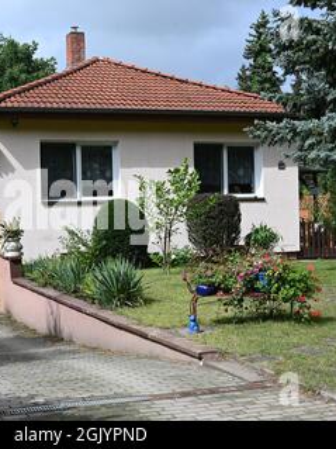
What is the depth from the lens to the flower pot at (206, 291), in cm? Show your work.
Opposite edges: (194, 290), (217, 290)
Physical size across the view ~ 32.6 cm
Size in the image = 217 - 194 = 23 px
Focal length ~ 730 px
Depth = focal length * physical size / size in the image = 730 * 32.6 / 23 = 1034.7 cm
